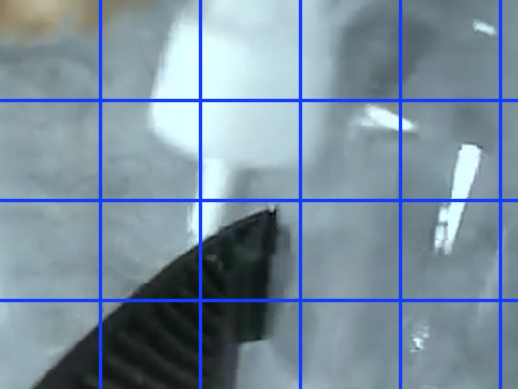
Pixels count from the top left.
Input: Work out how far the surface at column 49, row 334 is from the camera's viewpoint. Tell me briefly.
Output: The depth is 6 in.
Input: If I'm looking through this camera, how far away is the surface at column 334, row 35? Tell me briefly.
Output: It's roughly 5 in from the lens.
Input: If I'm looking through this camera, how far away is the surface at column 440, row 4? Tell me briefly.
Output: Maybe 4 in.
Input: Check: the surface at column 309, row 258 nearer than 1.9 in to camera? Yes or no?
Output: No
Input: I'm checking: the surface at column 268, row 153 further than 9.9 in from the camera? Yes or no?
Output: No
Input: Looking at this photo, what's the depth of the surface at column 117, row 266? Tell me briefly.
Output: The surface at column 117, row 266 sits about 6 in away.
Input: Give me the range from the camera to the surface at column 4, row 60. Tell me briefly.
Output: Estimated at 5 in.
